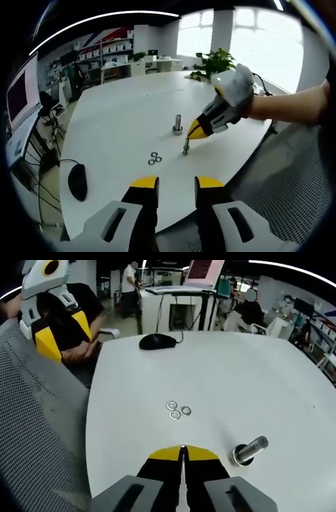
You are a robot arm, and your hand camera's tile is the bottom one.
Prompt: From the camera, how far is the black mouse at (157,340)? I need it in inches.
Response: ~14.5 in

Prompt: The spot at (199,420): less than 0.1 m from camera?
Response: nope

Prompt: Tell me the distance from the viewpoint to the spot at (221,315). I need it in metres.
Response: ~3.107 m

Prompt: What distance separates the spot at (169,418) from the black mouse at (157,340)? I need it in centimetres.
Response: ~24.6 cm

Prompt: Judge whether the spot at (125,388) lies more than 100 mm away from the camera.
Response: yep

